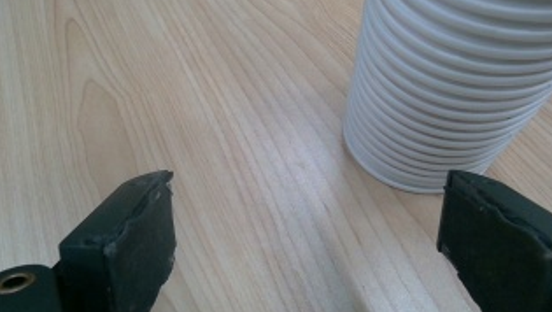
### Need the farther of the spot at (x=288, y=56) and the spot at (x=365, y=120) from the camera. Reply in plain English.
It's the spot at (x=288, y=56).

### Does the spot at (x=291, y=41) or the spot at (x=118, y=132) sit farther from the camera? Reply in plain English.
The spot at (x=291, y=41), it's more distant.

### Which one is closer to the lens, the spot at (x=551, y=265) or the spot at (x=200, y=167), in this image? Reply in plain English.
That would be the spot at (x=551, y=265).

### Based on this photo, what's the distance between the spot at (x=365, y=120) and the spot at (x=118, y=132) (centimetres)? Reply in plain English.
It comes to 12.4 centimetres.

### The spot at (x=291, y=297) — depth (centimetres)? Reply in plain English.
14.8 centimetres from the camera.

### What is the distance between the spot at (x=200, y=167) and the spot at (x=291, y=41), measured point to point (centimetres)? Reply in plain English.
Around 9.6 centimetres, point to point.

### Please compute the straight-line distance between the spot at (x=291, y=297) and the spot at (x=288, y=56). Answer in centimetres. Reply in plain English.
~13.3 centimetres

